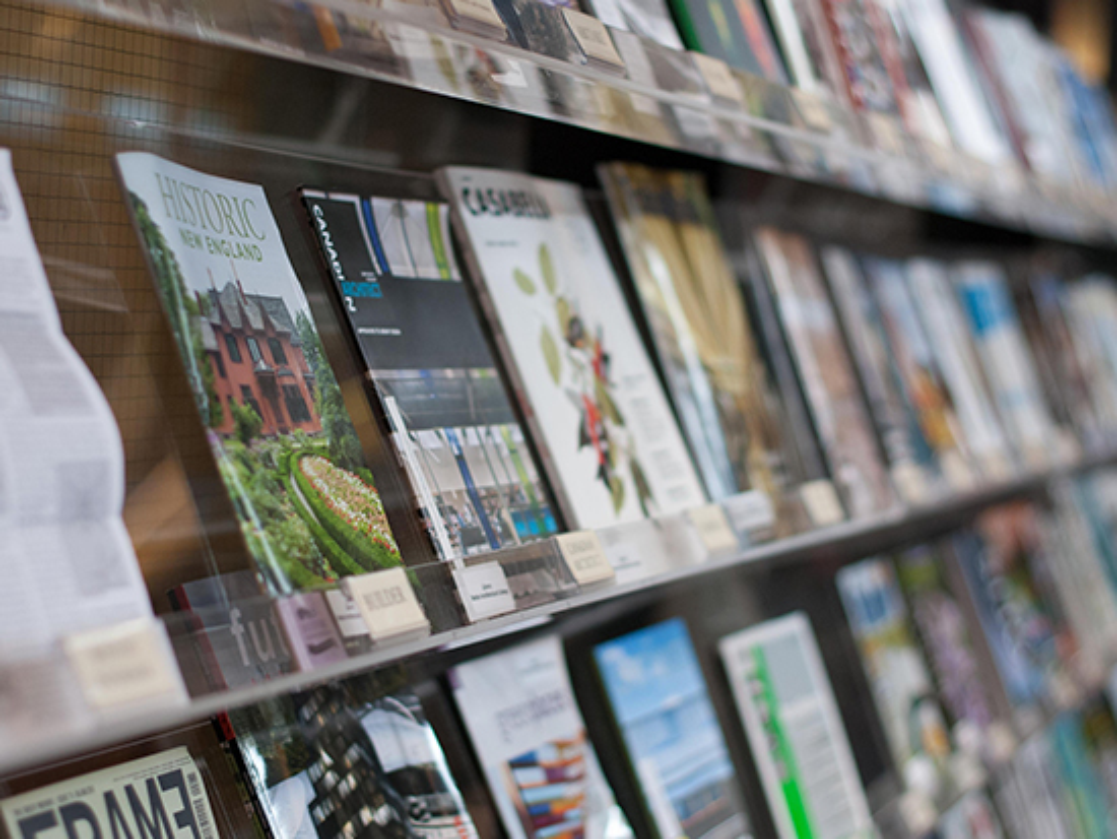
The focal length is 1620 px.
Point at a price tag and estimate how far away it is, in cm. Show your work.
Position in the image: (124, 665)
Opposite edges: (66, 655), (179, 673)
Apparent size = √((179 - 66)² + (673 - 655)²) = 114 px
Physical size ≈ 5.4 cm
Depth = focal length × physical size / apparent size = 1620 × 5.4 / 114 = 76.7 cm
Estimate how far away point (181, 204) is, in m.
0.998
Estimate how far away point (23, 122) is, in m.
0.999
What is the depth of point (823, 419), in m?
1.486
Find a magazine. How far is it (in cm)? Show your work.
Position in the image: (258, 376)
Opposite edges: (169, 161), (340, 575)
Apparent size = √((340 - 169)² + (575 - 161)²) = 448 px
Physical size ≈ 27.3 cm
Depth = focal length × physical size / apparent size = 1620 × 27.3 / 448 = 98.7 cm
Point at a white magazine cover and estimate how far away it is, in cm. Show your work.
Position in the image: (573, 350)
Opposite edges: (492, 171), (646, 512)
Apparent size = √((646 - 492)² + (512 - 171)²) = 374 px
Physical size ≈ 28.7 cm
Depth = focal length × physical size / apparent size = 1620 × 28.7 / 374 = 124.3 cm
